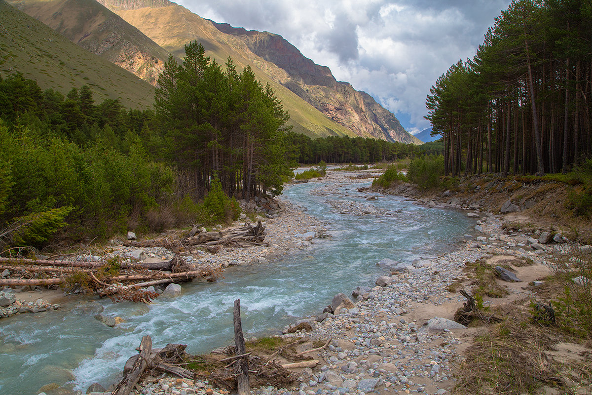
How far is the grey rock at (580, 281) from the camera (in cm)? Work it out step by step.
Opposite edges: (571, 280), (591, 281)
Physical size ≈ 45.1 cm
Apparent size = √((591 − 571)² + (281 − 280)²) = 20 px
Focal length ≈ 290 px
Depth = focal length × physical size ÷ apparent size = 290 × 45.1 ÷ 20 = 654.0 cm
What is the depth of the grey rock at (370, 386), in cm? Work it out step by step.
Opposite edges: (357, 386), (380, 384)
Physical size ≈ 36.9 cm
Apparent size = √((380 − 357)² + (386 − 384)²) = 23 px
Depth = focal length × physical size ÷ apparent size = 290 × 36.9 ÷ 23 = 465.3 cm
